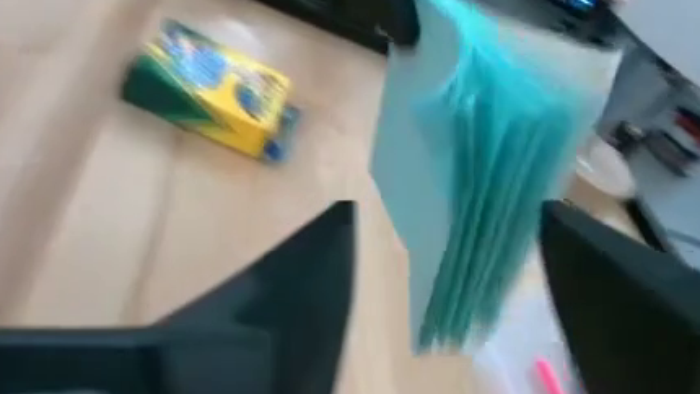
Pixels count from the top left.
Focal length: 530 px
* **gripper opening for the yellow-green crayon box:** 98 mm.
